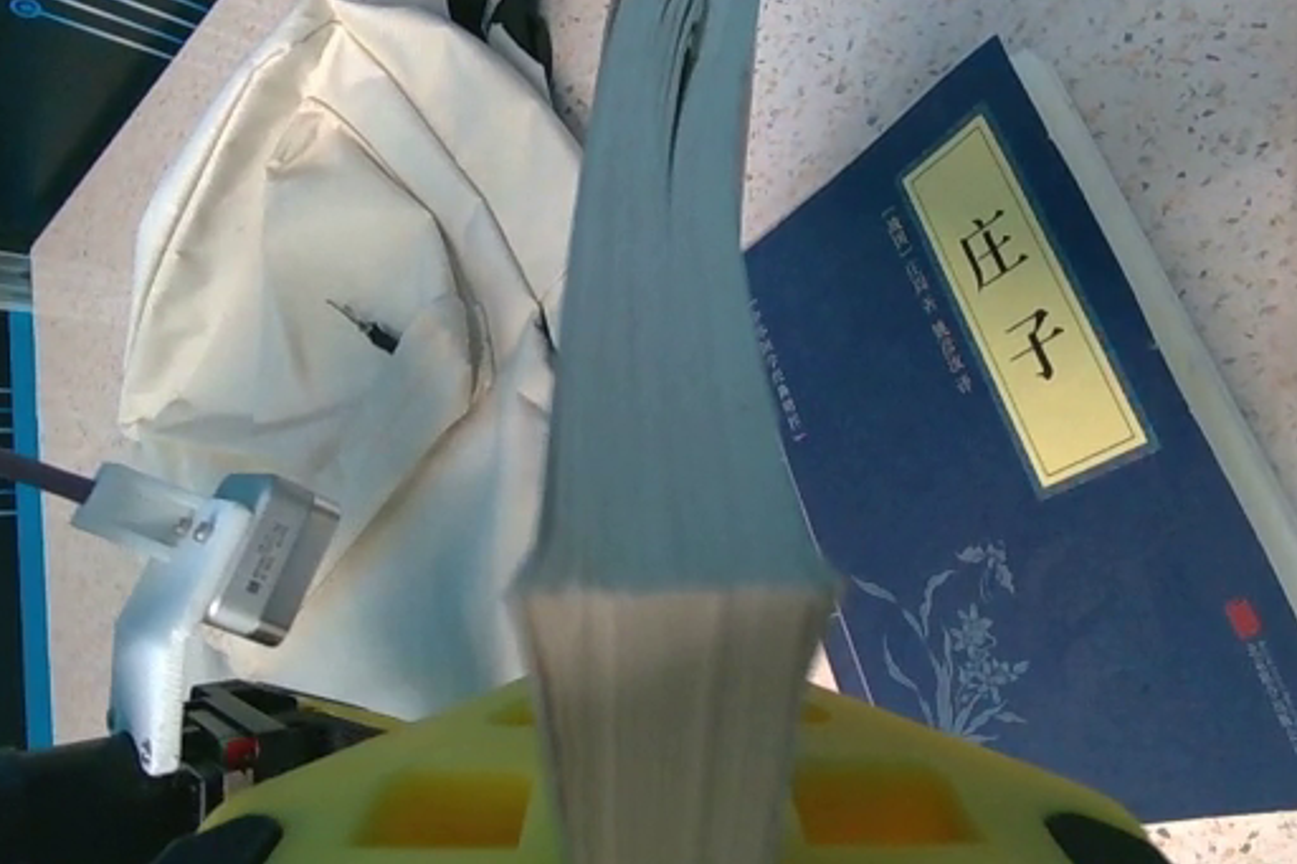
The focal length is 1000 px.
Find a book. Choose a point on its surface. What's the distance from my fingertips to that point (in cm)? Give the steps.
Where the fingertips would meet: at (656, 710), depth ≈ 9.3 cm
Book: at (1090, 591), depth ≈ 23.6 cm
Ahead = object depth − fingertip depth = 23.6 − 9.3 = 14.3 cm
Right of the fingertips ≈ 10.6 cm
Down from the fingertips ≈ 2.5 cm
Distance = √(ahead² + right² + down²) = √(14.3² + 10.6² + 2.5²) = 18.0 cm
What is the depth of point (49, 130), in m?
0.744
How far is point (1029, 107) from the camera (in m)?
0.242
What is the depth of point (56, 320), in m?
0.786
